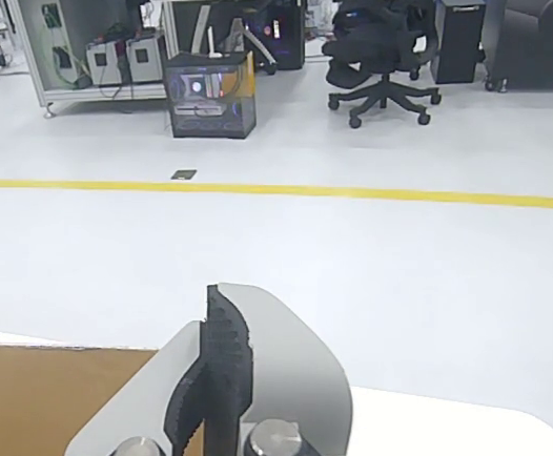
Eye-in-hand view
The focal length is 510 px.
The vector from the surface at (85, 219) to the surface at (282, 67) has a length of 2.3 m.
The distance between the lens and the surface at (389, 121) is 3.1 m.
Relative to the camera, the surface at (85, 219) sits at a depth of 2.3 m.
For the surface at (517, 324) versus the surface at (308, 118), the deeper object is the surface at (308, 118).
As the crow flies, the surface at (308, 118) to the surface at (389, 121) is 0.5 m.
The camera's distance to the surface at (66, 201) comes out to 2.5 m.
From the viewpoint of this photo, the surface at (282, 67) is 4.0 m away.
